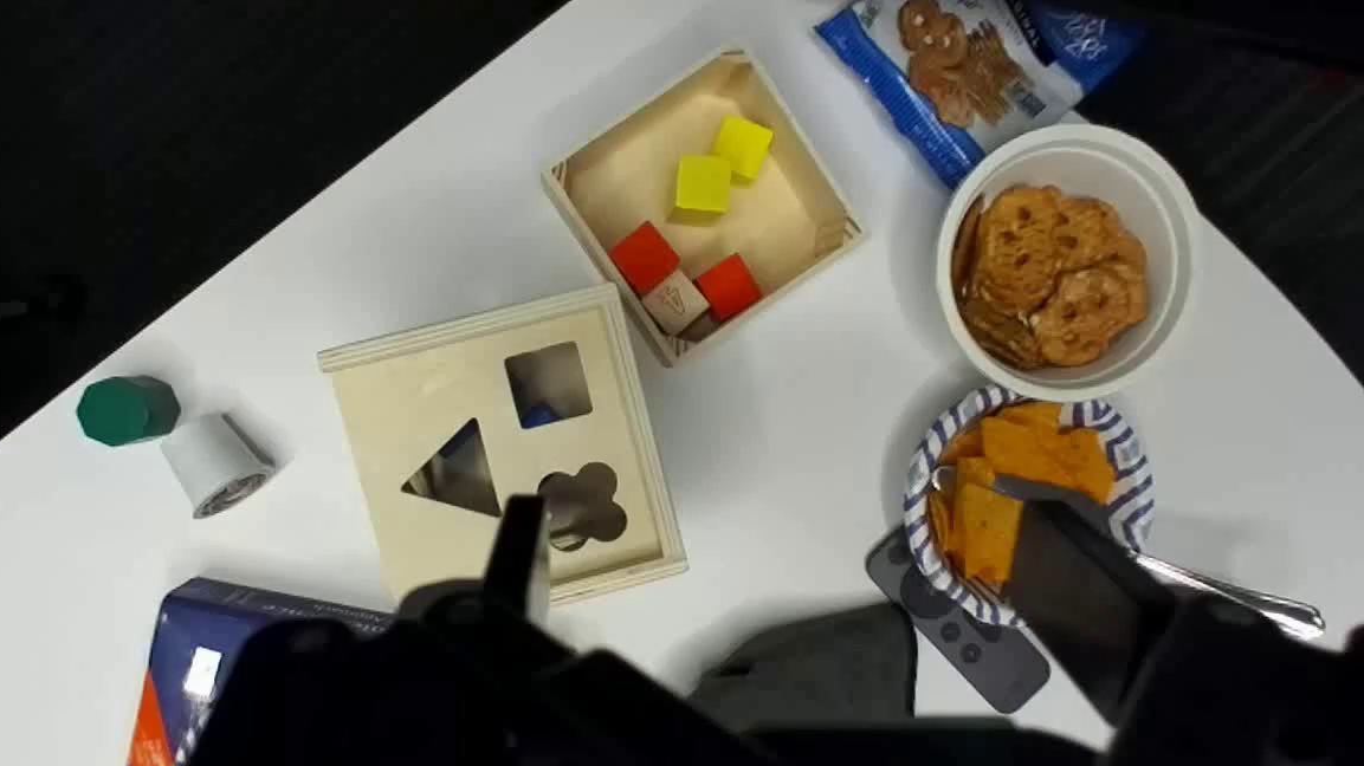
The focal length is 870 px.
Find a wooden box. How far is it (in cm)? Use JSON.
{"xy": [788, 226], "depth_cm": 53.3}
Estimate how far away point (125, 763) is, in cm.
54.9
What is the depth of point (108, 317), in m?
1.286
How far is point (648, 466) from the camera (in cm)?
39.5
